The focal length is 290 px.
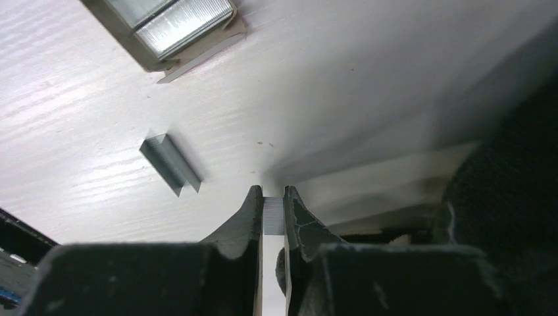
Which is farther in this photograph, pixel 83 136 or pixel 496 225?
pixel 83 136

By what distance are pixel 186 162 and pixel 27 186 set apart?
9.9cm

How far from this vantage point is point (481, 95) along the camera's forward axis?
4.80 inches

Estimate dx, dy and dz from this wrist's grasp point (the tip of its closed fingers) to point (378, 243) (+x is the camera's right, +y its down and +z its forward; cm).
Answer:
(6.5, 3.6, 2.8)

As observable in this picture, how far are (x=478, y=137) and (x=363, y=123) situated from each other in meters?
0.058

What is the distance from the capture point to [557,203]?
79mm

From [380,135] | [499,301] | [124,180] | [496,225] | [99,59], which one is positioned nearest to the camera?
[499,301]

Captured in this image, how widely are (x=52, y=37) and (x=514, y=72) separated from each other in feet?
0.596

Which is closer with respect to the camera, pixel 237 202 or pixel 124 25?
pixel 124 25

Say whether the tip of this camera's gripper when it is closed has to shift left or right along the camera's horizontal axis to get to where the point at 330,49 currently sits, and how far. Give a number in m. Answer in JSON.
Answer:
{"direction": "right", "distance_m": 0.022}

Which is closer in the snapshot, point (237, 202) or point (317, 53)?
point (317, 53)

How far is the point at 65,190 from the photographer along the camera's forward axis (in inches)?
6.50

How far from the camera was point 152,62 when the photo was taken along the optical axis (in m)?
0.106

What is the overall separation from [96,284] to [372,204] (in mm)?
161

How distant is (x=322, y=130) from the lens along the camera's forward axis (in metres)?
0.135

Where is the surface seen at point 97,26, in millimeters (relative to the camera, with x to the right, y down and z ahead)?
(-66, -49, 104)

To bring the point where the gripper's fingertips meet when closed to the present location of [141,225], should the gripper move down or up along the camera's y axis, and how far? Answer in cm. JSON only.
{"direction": "down", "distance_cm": 2.7}

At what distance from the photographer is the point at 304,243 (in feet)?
0.249

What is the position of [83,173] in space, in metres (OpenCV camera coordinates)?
(-0.107, 0.008, 0.156)

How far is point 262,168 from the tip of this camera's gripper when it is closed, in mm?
14

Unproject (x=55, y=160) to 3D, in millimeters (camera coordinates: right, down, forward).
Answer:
(-117, 1, 149)

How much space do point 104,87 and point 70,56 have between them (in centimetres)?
1.6

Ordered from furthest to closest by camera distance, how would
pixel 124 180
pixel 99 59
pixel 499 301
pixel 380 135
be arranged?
pixel 124 180 > pixel 380 135 > pixel 99 59 > pixel 499 301

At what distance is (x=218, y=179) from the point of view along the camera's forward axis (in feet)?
0.519

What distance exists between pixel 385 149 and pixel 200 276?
0.127 meters

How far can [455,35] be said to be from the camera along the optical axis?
0.346 ft

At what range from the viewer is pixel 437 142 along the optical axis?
140 millimetres
